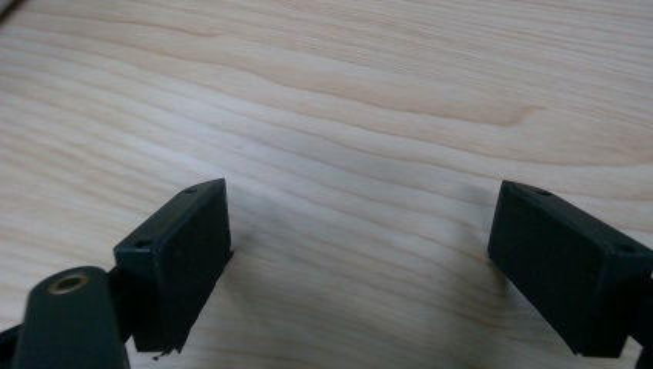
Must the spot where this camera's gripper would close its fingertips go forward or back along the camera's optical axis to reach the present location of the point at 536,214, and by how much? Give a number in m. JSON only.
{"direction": "back", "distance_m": 0.040}

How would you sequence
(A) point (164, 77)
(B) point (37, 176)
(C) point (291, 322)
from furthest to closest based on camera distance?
(A) point (164, 77), (B) point (37, 176), (C) point (291, 322)

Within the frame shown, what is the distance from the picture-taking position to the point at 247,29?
14.8 cm

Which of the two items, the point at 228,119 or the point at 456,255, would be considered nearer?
the point at 456,255

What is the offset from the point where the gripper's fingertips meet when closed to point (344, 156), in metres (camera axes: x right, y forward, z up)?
(-0.002, 0.005, 0.016)

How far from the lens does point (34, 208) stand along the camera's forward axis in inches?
4.31

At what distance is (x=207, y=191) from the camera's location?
0.264 ft

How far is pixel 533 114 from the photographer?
4.90 inches

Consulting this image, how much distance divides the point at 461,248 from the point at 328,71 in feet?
0.275

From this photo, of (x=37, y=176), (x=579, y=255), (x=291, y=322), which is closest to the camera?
(x=579, y=255)

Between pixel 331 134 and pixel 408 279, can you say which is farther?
pixel 331 134

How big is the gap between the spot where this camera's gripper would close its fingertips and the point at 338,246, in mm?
17

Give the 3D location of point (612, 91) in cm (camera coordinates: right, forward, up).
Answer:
(11.1, 12.9, 3.6)

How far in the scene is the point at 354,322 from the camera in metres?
0.093

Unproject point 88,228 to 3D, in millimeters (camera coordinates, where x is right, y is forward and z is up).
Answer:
(-76, 106, -14)

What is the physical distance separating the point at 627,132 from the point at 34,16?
25.3 cm

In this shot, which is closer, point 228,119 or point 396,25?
point 228,119

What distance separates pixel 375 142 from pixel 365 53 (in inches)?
1.78

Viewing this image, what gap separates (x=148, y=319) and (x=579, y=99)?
15.8 cm

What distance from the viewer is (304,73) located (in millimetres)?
136

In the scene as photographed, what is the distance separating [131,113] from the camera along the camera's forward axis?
0.128 m

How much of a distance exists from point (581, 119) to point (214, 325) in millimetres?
144

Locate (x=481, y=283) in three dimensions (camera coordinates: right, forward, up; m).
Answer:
(0.045, 0.097, -0.029)

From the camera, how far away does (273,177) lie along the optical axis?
11.4cm

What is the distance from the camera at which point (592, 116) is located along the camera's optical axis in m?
0.124

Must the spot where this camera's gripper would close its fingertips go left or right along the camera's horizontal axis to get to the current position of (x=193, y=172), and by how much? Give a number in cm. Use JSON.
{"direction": "left", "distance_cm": 5.5}

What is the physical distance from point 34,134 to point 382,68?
5.32 inches
